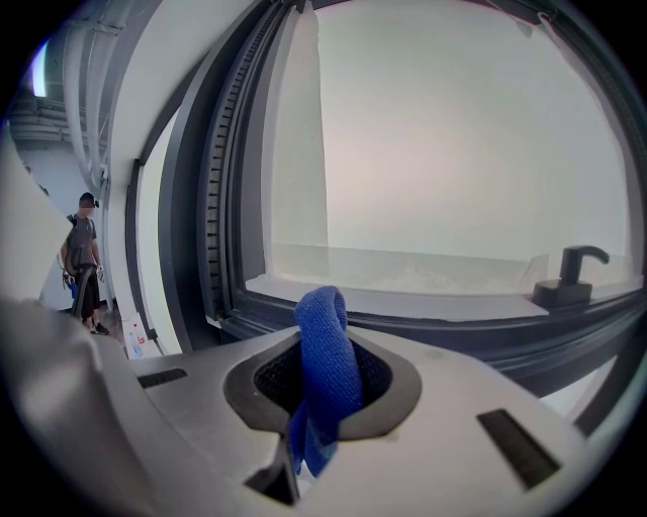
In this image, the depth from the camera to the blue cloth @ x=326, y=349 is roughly 7.2 centimetres.
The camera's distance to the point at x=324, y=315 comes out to 7.9 centimetres.
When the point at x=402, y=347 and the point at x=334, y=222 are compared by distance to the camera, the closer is the point at x=402, y=347.
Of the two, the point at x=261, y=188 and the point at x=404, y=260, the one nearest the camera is the point at x=404, y=260.
